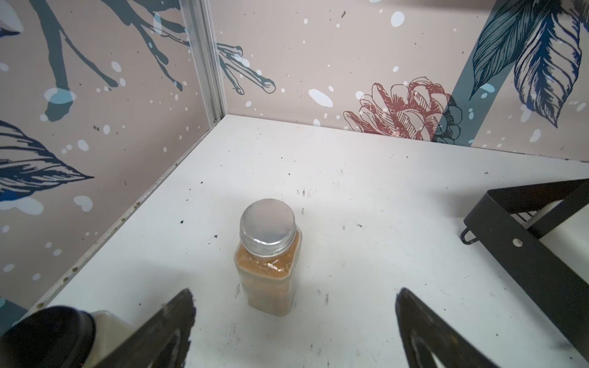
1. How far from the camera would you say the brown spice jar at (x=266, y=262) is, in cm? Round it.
Estimated at 16 centimetres.
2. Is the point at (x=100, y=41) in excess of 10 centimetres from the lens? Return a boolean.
True
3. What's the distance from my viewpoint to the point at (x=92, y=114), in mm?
Roughly 288 millimetres.
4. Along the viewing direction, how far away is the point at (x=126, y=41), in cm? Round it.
About 32 centimetres from the camera.
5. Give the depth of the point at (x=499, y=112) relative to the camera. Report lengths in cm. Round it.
The point at (x=499, y=112) sits about 45 centimetres away.
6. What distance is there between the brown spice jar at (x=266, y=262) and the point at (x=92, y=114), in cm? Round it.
32 centimetres or so.
